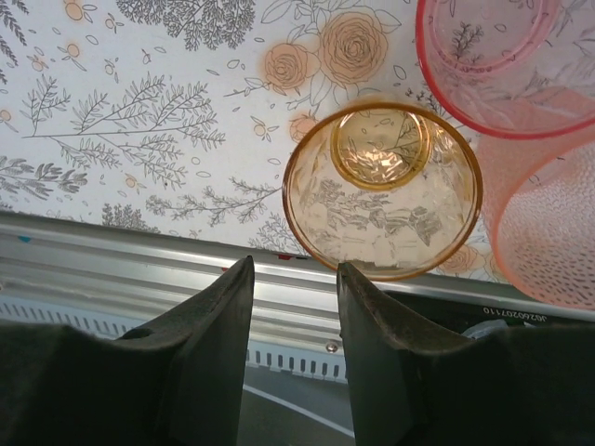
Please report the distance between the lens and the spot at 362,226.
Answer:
Around 26.5 centimeters.
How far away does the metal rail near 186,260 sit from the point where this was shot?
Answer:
Looks like 31.6 centimeters.
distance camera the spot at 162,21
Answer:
I'd estimate 22.4 centimeters.
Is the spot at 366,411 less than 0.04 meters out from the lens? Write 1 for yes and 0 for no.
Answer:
0
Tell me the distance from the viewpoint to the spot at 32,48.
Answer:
24.9 centimeters from the camera.
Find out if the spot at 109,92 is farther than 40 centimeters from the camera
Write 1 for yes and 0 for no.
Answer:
0
